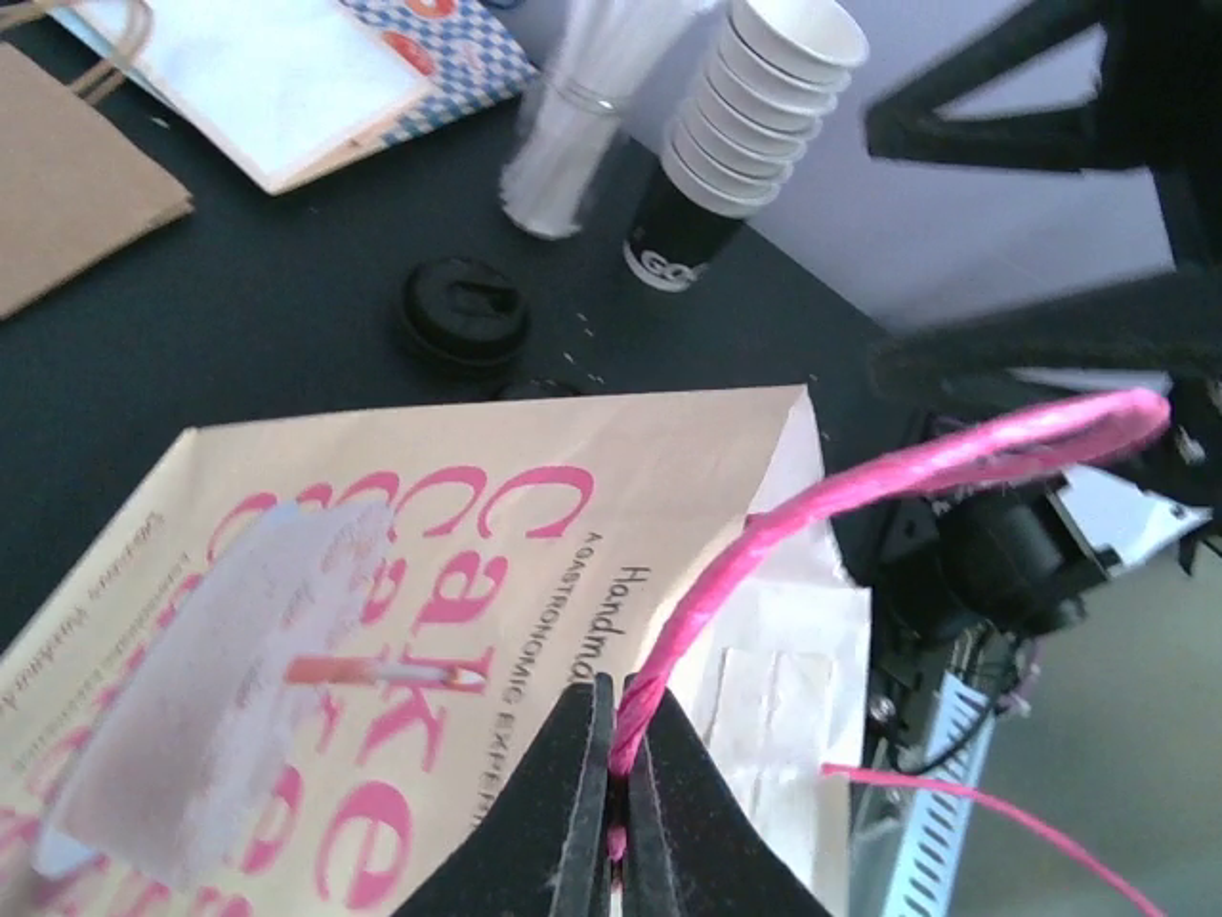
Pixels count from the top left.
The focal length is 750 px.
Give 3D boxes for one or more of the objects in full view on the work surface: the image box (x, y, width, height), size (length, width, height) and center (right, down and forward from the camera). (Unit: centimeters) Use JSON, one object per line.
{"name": "black round lid", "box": [397, 258, 134, 116], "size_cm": [7.6, 7.3, 3.1], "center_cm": [-9.6, -8.8, 48.5]}

